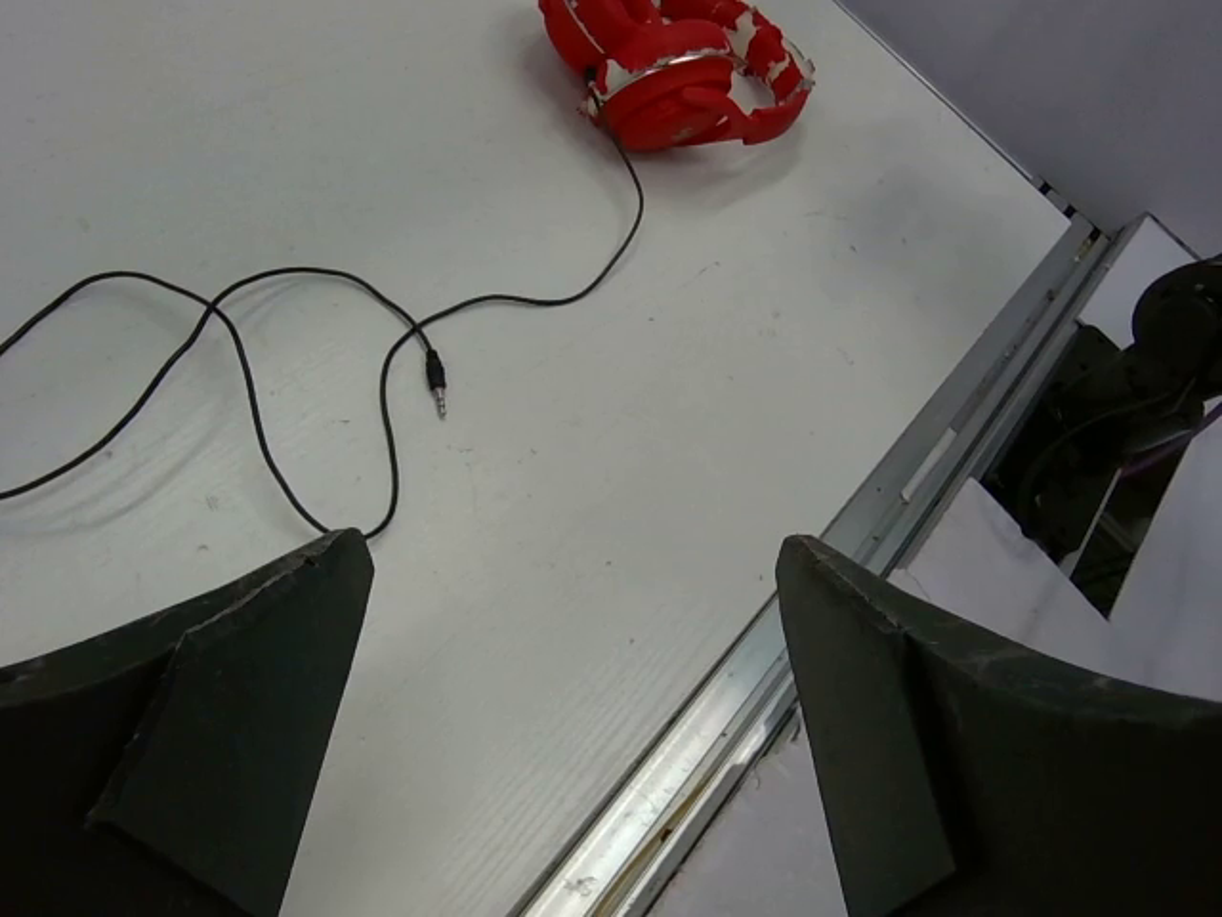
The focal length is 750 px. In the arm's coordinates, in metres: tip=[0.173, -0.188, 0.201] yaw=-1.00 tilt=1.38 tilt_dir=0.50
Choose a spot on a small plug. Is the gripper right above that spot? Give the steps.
Small plug: at (434, 371)
Where the gripper would land: (433, 707)
Error right in the picture ≈ -0.017 m
Error up in the picture ≈ 0.155 m
Picture right, in the arm's axes = (cos(yaw), sin(yaw)) = (cos(-1.00), sin(-1.00)) = (0.540, -0.841)
Picture up, in the arm's axes = (-sin(yaw), cos(yaw)) = (0.841, 0.540)
Move = error right × picture right + error up × picture up = -0.017 × (0.540, -0.841) + 0.155 × (0.841, 0.540) = (0.121, 0.098) m
New position = tip + move = (0.173, -0.188) + (0.121, 0.098) = (0.294, -0.090) m
Length of the move = √(0.121² + 0.098²) = 0.156 m
Lined up (within 0.02 m)? 0.156 ≥ 0.02, so no
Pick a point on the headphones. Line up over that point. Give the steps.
Headphones: at (655, 62)
Where the gripper would land: (433, 707)
Error right in the picture ≈ 0.076 m
Error up in the picture ≈ 0.340 m
Picture right, in the arm's axes = (cos(yaw), sin(yaw)) = (cos(-1.00), sin(-1.00)) = (0.540, -0.841)
Picture up, in the arm's axes = (-sin(yaw), cos(yaw)) = (0.841, 0.540)
Move = error right × picture right + error up × picture up = 0.076 × (0.540, -0.841) + 0.340 × (0.841, 0.540) = (0.327, 0.120) m
New position = tip + move = (0.173, -0.188) + (0.327, 0.120) = (0.500, -0.068) m
Length of the move = √(0.327² + 0.120²) = 0.348 m
Lined up before the move (within 0.02 m)? 0.348 ≥ 0.02, so no
